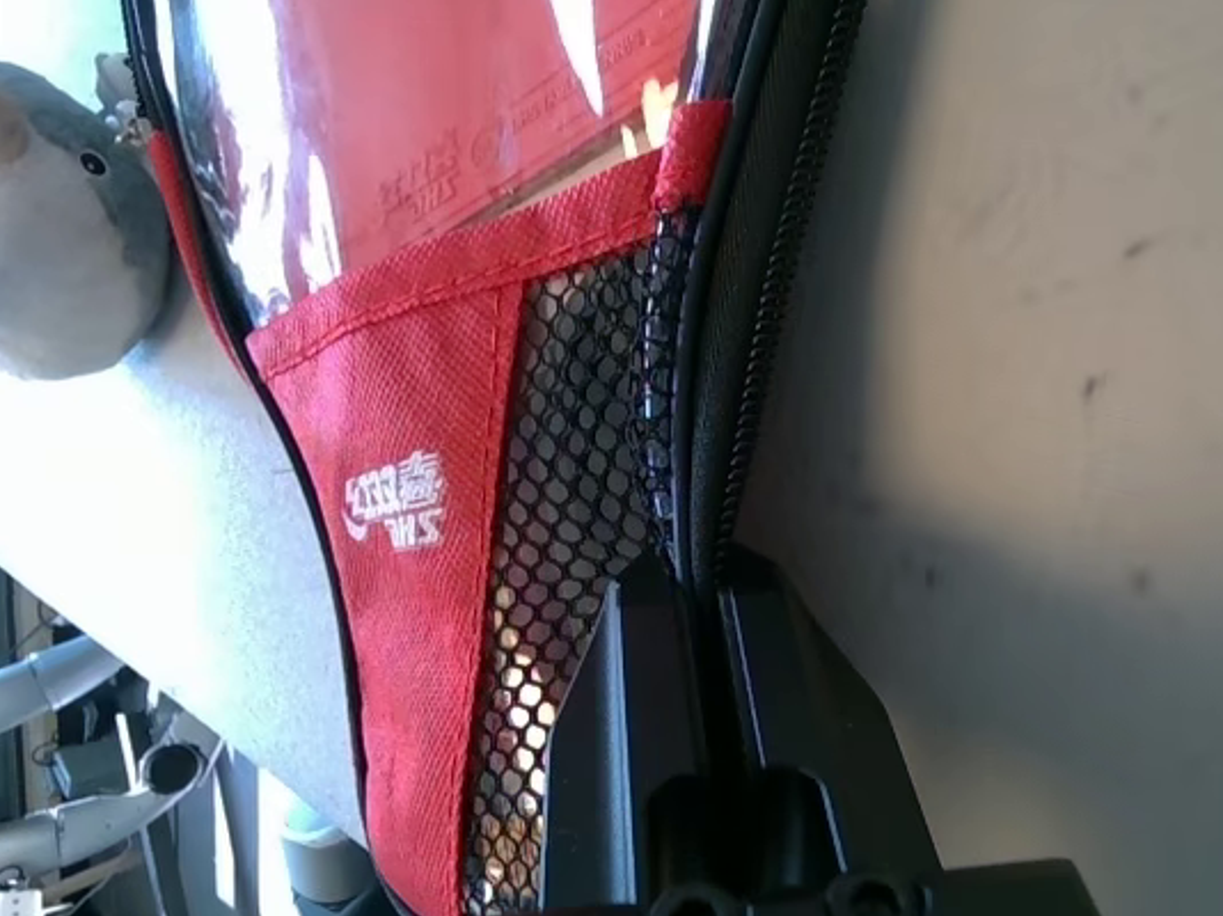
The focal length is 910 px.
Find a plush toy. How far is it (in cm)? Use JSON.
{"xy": [72, 237], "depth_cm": 25.5}
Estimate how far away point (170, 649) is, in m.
0.323
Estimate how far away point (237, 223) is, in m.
0.234
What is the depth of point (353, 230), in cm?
19.9
